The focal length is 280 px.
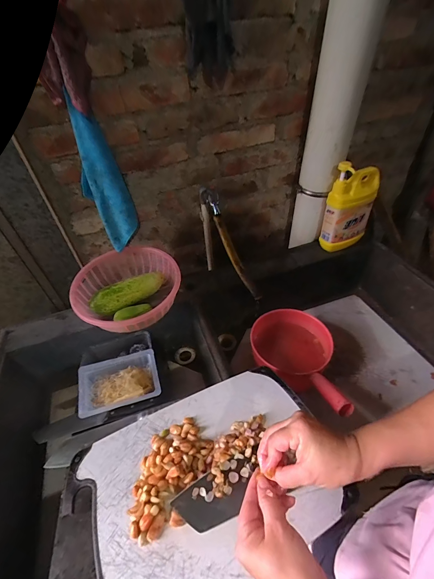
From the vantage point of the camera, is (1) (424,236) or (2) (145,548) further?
(1) (424,236)

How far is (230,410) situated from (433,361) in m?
0.59

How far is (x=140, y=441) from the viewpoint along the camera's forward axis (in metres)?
0.50

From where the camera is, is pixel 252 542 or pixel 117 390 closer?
pixel 252 542

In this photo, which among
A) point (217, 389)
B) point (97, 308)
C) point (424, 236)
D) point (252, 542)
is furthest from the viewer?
point (424, 236)

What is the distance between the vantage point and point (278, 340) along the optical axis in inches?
32.12

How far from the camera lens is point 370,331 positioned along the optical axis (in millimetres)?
840

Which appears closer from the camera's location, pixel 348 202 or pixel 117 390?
pixel 117 390

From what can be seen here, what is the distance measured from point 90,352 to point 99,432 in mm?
216

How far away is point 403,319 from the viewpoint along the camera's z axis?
0.81 m

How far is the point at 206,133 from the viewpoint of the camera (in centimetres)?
68.9

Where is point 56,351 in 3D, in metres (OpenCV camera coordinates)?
(-0.395, 0.153, 0.687)

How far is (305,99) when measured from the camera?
727 mm

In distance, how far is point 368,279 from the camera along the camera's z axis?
907 millimetres

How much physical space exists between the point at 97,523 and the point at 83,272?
0.54m

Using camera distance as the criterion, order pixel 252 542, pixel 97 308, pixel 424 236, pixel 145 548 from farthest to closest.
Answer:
pixel 424 236
pixel 97 308
pixel 145 548
pixel 252 542

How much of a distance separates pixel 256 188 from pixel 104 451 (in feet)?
2.48

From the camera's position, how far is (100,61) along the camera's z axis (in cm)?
53.7

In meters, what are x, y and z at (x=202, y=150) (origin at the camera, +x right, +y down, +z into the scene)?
(-0.037, -0.356, 0.715)

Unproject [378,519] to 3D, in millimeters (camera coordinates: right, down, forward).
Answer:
(203, 287, 349)

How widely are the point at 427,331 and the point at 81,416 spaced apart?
872mm

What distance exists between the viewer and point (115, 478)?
45.8cm

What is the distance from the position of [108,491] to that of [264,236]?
806mm
